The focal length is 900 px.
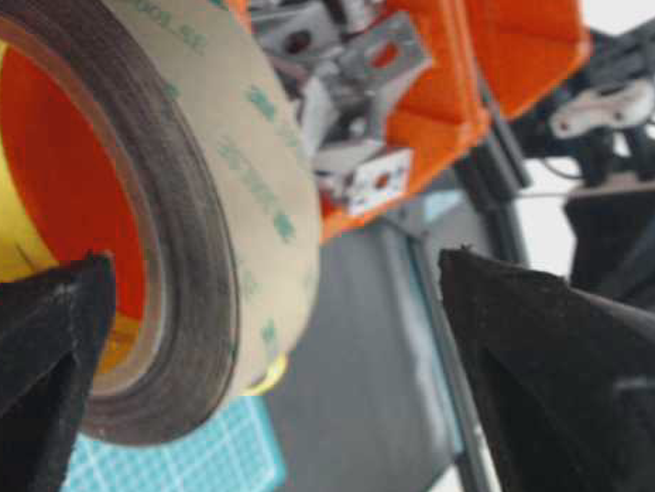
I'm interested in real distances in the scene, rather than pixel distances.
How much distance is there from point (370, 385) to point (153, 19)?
0.616 metres

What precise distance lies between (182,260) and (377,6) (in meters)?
0.155

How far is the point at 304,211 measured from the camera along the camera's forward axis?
0.167m

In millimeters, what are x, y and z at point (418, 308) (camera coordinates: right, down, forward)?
(80, 55, 795)

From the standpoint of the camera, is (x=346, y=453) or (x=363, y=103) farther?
(x=346, y=453)

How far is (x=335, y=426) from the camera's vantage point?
706 millimetres

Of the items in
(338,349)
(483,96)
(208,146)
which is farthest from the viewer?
(338,349)

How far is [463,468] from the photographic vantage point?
2.771ft

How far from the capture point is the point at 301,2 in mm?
278

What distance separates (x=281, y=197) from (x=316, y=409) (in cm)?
54.6

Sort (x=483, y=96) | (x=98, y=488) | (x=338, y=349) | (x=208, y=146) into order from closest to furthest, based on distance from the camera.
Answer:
(x=208, y=146)
(x=483, y=96)
(x=98, y=488)
(x=338, y=349)

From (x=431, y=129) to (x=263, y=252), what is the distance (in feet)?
0.525

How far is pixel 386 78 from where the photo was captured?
278mm

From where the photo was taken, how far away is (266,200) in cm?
15.6

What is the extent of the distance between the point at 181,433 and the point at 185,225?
0.171 feet

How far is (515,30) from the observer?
0.382 m

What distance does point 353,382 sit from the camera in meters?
0.724

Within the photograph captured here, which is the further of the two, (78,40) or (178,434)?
(178,434)

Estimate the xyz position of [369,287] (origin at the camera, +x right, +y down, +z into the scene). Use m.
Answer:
(0.034, 0.034, 0.741)

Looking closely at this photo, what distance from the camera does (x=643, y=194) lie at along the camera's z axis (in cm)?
41.7

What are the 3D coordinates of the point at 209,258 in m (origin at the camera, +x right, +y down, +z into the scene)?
(-0.020, 0.002, 0.153)

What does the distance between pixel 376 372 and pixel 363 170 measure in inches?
18.52

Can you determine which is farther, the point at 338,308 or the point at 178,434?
the point at 338,308
